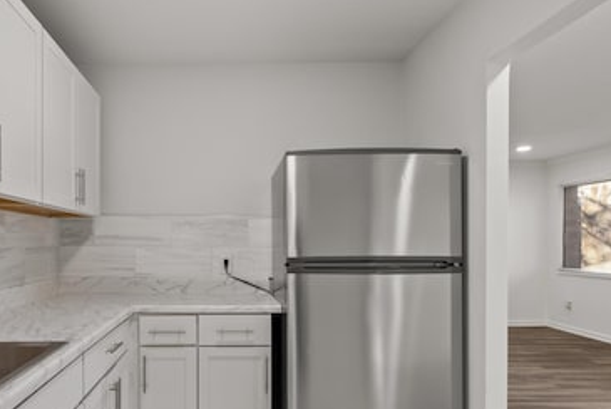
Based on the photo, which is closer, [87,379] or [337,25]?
[87,379]

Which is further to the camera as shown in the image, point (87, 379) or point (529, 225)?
point (529, 225)

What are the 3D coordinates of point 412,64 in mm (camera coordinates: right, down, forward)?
(645, -866, 3575)

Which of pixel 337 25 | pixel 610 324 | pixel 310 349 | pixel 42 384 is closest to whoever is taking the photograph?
pixel 42 384

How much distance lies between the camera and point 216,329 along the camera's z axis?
8.93ft

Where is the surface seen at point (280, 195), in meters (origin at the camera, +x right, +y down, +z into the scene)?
(-0.14, -0.04, 2.84)

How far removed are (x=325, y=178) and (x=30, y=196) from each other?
132 centimetres

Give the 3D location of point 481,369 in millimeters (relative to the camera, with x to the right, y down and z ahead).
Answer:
(784, 756, 2541)

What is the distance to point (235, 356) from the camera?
2.73 m

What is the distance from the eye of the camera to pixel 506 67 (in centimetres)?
261

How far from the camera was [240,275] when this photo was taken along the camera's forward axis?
349 centimetres

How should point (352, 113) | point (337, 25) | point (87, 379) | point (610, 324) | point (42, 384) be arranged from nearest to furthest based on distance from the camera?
point (42, 384) → point (87, 379) → point (337, 25) → point (352, 113) → point (610, 324)

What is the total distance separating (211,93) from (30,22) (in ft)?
5.14

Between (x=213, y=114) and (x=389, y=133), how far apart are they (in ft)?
3.87

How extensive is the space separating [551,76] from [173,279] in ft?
10.2

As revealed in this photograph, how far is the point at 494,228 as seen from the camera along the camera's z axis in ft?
8.41

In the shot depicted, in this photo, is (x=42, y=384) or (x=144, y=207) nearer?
(x=42, y=384)

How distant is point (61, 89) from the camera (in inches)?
97.9

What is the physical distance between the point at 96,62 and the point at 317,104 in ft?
4.90

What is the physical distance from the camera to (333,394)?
2.54m

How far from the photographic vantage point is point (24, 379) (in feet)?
3.79

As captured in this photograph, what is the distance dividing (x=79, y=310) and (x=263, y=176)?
158cm

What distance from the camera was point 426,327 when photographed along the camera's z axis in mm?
2618
